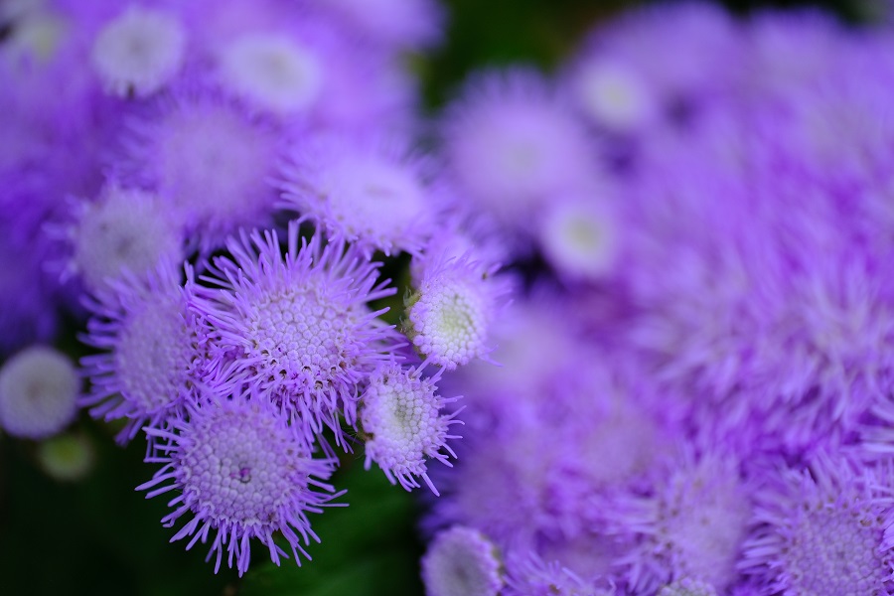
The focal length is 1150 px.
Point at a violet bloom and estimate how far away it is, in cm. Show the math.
Position in the image: (298, 325)
Endpoints: (228, 241), (358, 398)
Span in pixels = √((358 − 228)² + (398 − 241)²) = 204 px
Actual span ≈ 1.1 cm
Depth = focal length × actual span ÷ span in pixels = 1150 × 1.1 ÷ 204 = 6.2 cm
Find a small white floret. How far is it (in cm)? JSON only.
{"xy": [139, 52], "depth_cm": 7.1}
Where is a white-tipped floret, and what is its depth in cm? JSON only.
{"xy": [405, 425], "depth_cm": 5.8}
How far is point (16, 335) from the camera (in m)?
0.079
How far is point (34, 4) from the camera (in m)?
0.086
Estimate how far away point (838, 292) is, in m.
0.071
